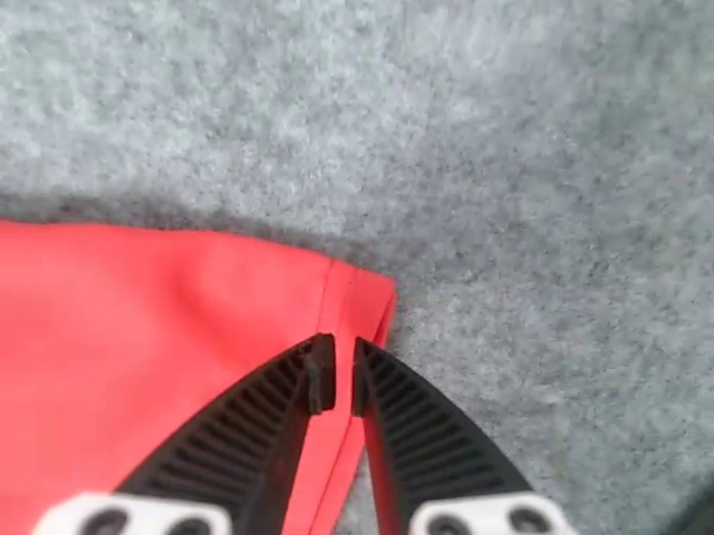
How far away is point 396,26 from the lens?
12.6cm

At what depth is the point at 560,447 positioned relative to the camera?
16.3cm

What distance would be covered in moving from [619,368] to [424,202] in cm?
8.0

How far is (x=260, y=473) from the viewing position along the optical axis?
85 mm

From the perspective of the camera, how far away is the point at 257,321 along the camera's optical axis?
0.137 meters

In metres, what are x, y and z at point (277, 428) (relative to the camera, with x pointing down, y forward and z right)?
(0.031, 0.097, -0.018)

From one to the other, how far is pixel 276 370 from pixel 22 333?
8.2cm

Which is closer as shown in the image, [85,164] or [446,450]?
[446,450]

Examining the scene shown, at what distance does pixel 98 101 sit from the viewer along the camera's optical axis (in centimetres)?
12.9

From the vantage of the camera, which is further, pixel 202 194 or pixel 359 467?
pixel 359 467

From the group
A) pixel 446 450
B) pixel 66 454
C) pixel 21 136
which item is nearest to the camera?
pixel 446 450

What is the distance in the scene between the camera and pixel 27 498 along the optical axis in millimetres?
157

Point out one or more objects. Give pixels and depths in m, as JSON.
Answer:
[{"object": "red shirt", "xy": [146, 347], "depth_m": 0.142}]

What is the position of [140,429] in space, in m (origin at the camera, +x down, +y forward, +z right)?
(0.047, 0.148, -0.067)

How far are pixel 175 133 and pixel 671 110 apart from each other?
5.14 inches

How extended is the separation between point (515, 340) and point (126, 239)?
114mm

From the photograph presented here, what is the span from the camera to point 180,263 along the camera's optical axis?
13.4cm

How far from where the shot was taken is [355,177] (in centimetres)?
13.6
